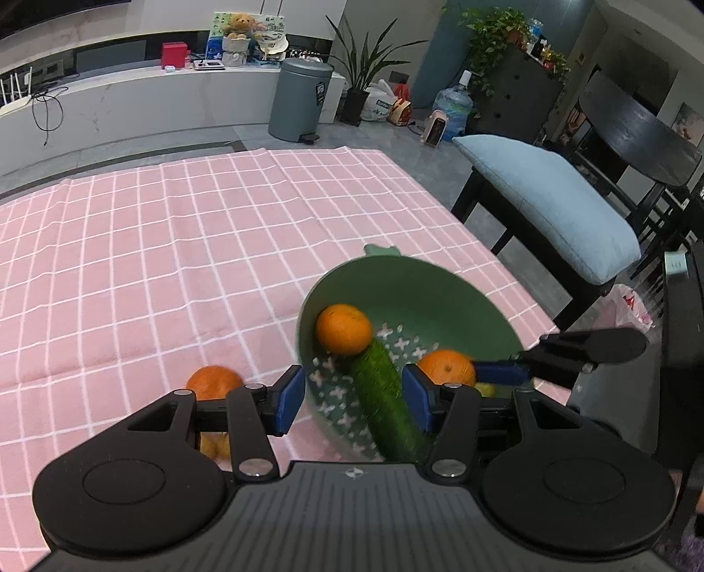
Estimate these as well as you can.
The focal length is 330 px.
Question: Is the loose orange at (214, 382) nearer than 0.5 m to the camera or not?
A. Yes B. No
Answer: A. Yes

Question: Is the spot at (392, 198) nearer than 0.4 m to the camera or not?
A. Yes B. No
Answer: B. No

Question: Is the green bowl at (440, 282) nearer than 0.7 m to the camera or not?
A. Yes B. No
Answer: A. Yes

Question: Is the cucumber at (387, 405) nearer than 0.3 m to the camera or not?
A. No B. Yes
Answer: B. Yes

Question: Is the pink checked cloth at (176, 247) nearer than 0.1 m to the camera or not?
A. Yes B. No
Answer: B. No

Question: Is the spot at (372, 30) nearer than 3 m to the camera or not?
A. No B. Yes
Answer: B. Yes

